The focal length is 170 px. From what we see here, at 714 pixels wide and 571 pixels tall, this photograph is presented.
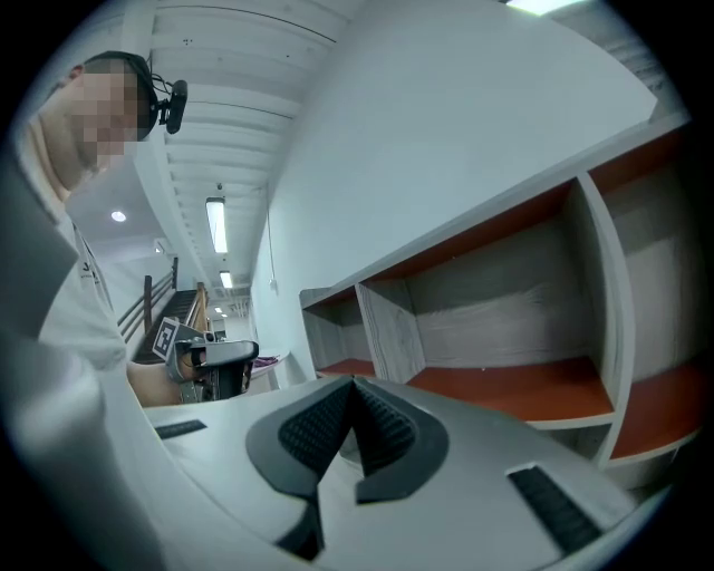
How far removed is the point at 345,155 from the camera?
509mm

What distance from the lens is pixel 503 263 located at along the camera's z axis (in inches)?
8.25

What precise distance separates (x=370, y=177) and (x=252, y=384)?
98.9cm

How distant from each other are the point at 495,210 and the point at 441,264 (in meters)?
0.182

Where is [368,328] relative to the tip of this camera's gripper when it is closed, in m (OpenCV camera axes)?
(0.026, 0.020, 0.166)

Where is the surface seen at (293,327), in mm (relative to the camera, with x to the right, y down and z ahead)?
(-428, 293, 1086)

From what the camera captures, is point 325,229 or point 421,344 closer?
point 421,344

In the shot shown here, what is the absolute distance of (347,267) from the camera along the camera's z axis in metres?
0.547

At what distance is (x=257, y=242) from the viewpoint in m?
2.257

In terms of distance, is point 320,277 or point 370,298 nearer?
point 370,298

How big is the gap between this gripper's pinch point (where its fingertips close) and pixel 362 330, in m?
0.396

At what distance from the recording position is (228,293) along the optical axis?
397.4cm

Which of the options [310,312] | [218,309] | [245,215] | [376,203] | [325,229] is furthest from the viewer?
[218,309]

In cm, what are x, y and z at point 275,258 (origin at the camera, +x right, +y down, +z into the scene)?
(-72.2, -23.0, 138.9)

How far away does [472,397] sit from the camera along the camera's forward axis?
17.2cm

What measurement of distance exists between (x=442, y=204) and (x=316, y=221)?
21.96 inches

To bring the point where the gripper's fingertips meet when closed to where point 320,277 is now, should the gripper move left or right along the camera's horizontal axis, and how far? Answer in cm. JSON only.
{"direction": "left", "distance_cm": 14.7}

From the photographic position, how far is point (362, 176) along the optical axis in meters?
0.457

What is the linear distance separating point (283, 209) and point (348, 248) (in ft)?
2.877

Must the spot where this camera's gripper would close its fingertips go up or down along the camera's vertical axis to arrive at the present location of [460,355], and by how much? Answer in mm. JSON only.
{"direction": "down", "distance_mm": 79}

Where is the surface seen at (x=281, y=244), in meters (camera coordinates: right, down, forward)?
(-0.560, -0.294, 1.176)

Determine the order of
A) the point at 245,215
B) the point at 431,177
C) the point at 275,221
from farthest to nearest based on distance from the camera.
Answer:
the point at 245,215, the point at 275,221, the point at 431,177

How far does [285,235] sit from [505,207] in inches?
47.61

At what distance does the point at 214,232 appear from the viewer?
167.3cm

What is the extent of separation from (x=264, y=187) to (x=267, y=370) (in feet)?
6.570

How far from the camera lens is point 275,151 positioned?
131.8 centimetres

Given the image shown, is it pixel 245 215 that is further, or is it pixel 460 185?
pixel 245 215
